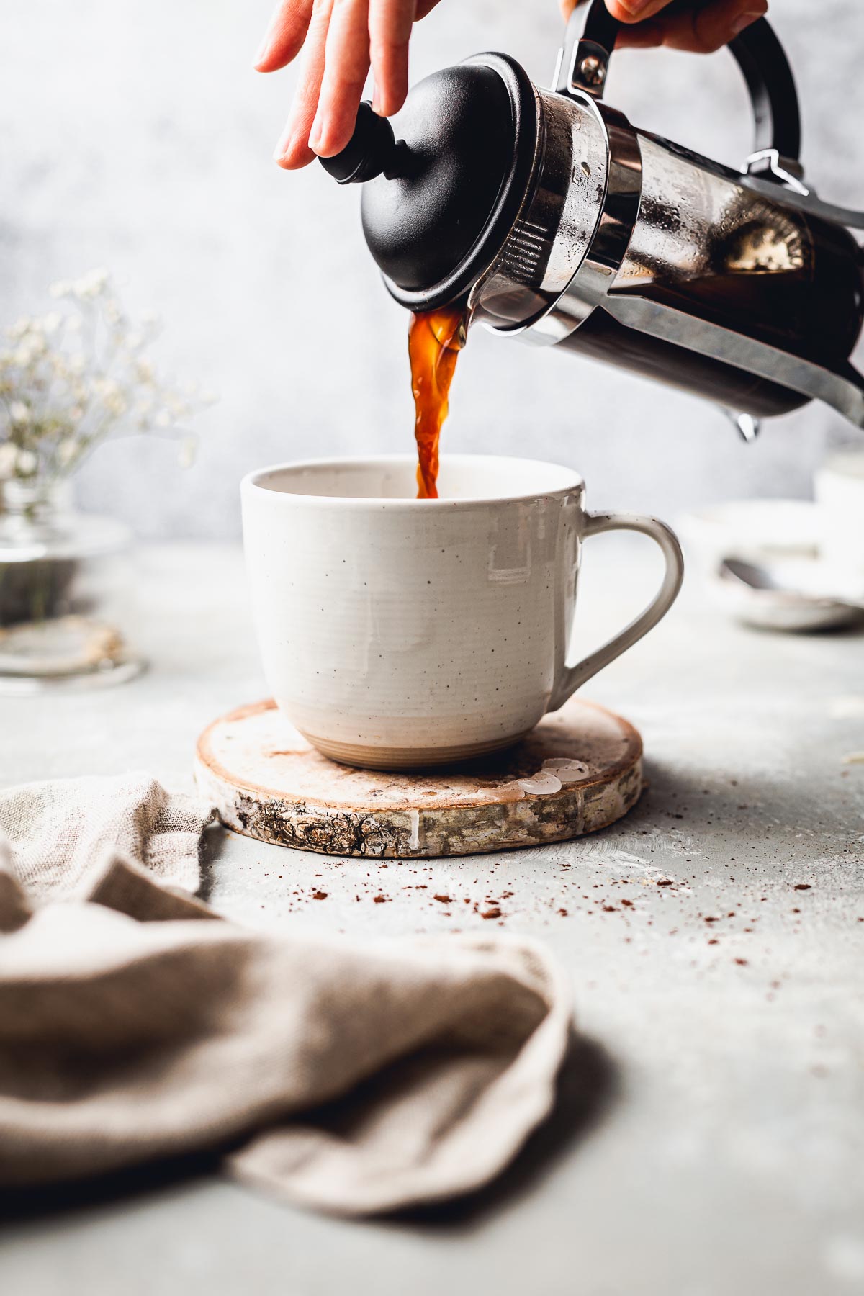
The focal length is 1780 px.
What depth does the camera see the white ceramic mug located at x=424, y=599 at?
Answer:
48.1 cm
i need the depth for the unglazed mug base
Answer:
50.1 cm
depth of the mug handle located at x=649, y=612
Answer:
53.2 cm
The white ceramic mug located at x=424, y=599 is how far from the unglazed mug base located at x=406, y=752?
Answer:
4.7 cm
